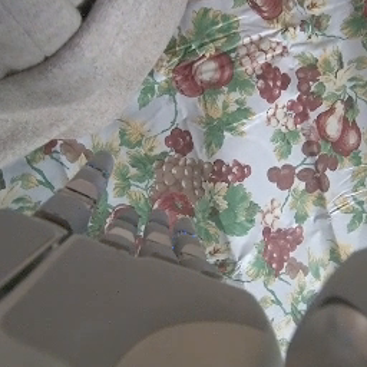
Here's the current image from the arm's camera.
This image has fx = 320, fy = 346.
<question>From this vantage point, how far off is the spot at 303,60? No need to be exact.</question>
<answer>520mm</answer>
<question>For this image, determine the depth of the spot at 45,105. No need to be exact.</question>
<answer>244mm</answer>
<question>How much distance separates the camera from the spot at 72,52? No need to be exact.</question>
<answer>209mm</answer>
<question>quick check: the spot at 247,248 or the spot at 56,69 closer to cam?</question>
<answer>The spot at 56,69</answer>
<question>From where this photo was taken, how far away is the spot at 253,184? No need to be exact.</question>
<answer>518mm</answer>
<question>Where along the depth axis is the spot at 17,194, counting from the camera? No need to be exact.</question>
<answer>490mm</answer>
